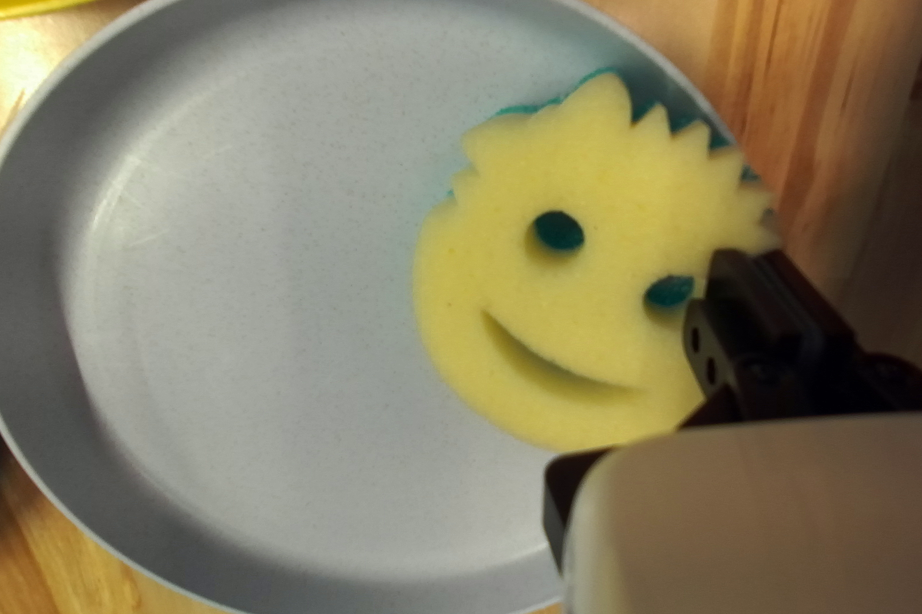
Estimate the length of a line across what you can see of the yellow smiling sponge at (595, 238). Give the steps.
Physical size ~ 9.7 cm
Endpoints: (503, 428), (661, 106)
Size in the image = sqrt((661 - 503)**2 + (428 - 106)**2) = 359 px
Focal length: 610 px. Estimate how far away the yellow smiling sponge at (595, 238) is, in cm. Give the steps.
Distance = focal length * physical size / size in the image = 610 * 9.7 / 359 = 16.5 cm
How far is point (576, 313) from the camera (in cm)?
16.2
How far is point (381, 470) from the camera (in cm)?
23.9
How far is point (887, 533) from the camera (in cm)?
6.5
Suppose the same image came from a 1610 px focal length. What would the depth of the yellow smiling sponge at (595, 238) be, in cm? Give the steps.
Distance = focal length * physical size / size in the image = 1610 * 9.7 / 359 = 43.5 cm
